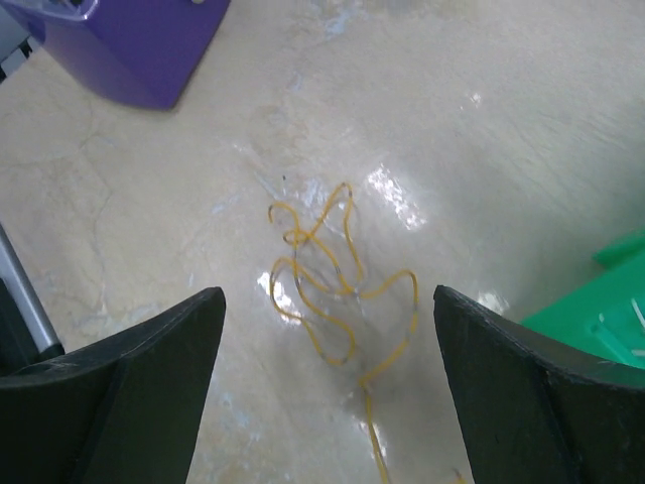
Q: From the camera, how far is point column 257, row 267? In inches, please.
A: 8.7 inches
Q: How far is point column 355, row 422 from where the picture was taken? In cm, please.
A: 19.6 centimetres
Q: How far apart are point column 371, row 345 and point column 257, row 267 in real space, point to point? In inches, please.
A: 3.0 inches
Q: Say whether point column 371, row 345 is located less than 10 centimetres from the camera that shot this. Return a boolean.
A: false
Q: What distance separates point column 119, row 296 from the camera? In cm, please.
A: 23.7 centimetres
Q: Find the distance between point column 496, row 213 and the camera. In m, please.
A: 0.199 metres
